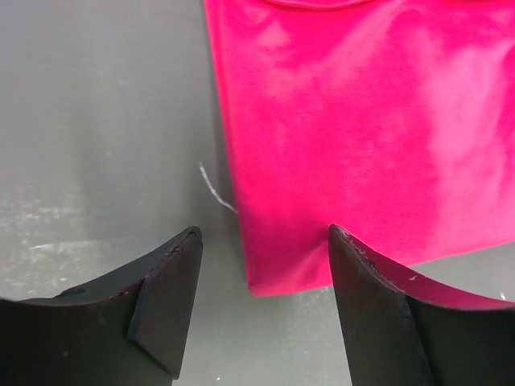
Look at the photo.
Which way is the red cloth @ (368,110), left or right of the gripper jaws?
Right.
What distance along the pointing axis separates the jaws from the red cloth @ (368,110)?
5.5 centimeters.
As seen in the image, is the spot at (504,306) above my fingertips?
No.
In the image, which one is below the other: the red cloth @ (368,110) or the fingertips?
The fingertips.
